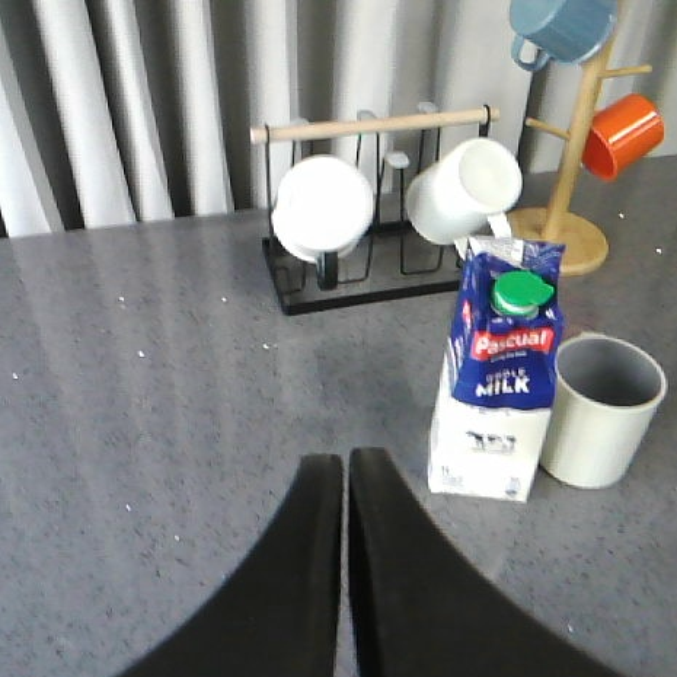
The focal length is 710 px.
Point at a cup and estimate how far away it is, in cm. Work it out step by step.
Pixel: (612, 386)
Opposite edges: (593, 488), (616, 338)
Size in pixels = sqrt((616 - 593)**2 + (488 - 338)**2) = 152 px
True size ~ 11.8 cm
Depth = focal length * true size / size in pixels = 710 * 11.8 / 152 = 55.1 cm
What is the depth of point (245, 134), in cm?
85.3
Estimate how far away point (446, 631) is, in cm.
6.7
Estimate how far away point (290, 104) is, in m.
0.811
